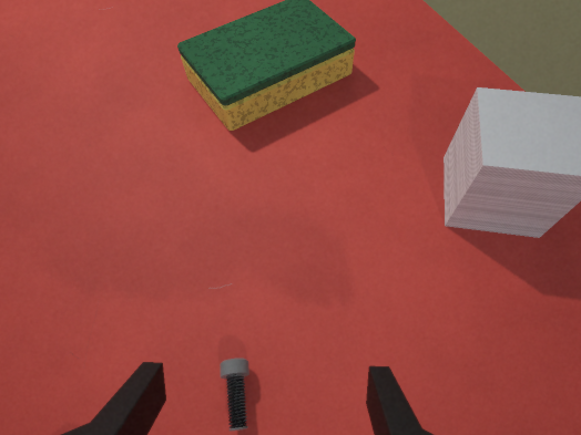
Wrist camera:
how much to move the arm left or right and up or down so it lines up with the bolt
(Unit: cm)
1.6 to the left; 2.4 down
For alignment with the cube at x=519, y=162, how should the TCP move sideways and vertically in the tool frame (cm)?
10.2 to the right; 6.7 up
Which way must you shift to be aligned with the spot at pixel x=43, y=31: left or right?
left
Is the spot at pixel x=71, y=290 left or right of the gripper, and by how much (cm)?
10.3 to the left
